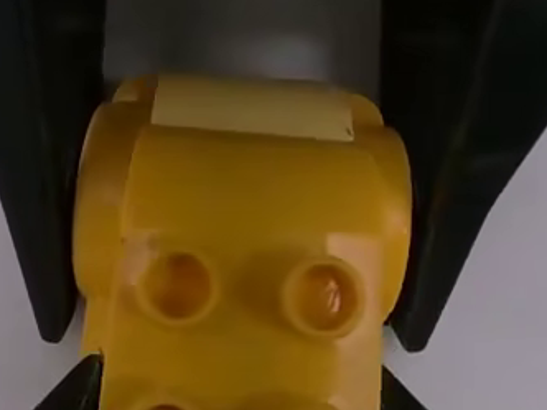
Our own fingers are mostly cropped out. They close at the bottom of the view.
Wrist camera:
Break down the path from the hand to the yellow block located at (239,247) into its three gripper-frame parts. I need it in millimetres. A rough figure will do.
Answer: Go 2 mm right, 26 mm up and 0 mm back.
